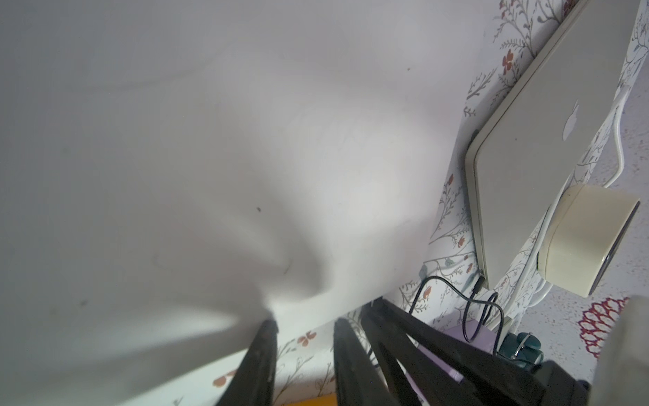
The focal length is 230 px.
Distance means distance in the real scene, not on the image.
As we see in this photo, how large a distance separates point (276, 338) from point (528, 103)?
0.209 metres

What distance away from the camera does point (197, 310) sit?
73mm

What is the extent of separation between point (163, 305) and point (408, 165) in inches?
4.01

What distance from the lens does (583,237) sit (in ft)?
1.177

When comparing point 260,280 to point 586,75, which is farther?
point 586,75

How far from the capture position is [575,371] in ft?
1.968

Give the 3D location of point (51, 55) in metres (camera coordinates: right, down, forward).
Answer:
(-0.049, -0.025, 0.038)

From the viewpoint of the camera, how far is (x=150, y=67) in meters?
0.046

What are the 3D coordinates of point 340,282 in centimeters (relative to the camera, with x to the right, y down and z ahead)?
(0.7, 3.5, 11.0)

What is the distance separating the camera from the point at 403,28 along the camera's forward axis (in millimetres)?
77

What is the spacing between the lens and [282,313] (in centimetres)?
9.6

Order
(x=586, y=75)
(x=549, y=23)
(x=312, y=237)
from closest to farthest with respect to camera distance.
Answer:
(x=312, y=237)
(x=549, y=23)
(x=586, y=75)

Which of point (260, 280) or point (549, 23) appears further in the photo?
point (549, 23)

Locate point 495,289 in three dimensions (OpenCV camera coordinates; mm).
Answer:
(203, 97, 291)

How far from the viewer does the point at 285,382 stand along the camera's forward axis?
0.126 meters

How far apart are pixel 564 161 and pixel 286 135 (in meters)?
0.321

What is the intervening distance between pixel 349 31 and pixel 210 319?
95 mm

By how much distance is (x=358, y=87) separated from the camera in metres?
0.075

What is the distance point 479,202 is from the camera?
0.171 meters

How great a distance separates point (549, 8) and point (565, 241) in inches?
13.54

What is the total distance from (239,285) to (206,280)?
0.011 meters

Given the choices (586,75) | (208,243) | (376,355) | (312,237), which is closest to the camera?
(208,243)

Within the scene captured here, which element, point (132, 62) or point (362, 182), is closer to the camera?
point (132, 62)
